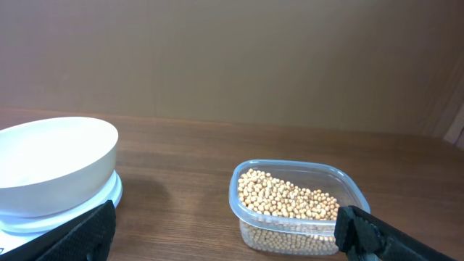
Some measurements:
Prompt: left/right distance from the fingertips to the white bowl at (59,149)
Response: Left 266 mm

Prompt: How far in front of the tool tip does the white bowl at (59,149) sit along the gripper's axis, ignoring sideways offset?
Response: Around 242 mm

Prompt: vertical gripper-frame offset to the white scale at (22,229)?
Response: Down 137 mm

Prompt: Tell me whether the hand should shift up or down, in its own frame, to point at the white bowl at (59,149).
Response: Down

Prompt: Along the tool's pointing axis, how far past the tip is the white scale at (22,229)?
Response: Around 116 mm

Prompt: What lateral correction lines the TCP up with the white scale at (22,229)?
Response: Left 232 mm

